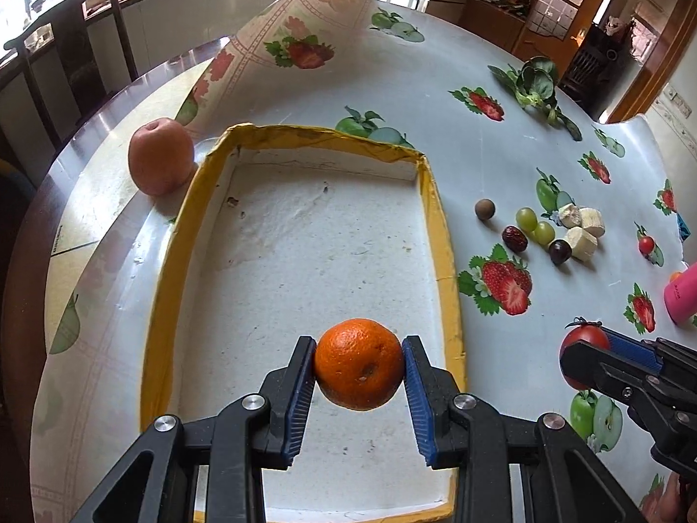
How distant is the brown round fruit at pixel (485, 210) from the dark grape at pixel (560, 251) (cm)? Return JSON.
{"answer_cm": 9.9}
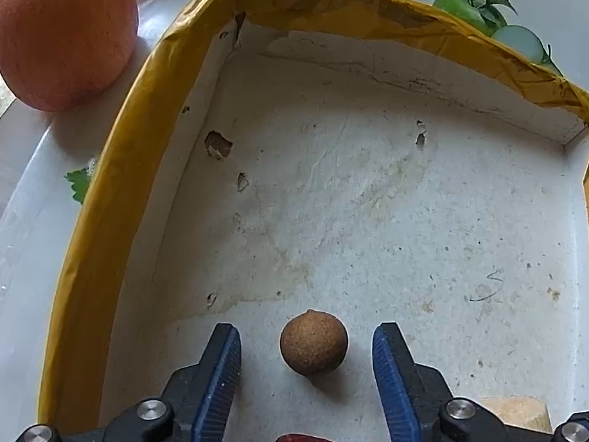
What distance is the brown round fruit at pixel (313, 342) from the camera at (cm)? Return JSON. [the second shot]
{"answer_cm": 11.4}
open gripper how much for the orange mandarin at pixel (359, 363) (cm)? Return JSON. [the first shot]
{"answer_cm": 3.3}
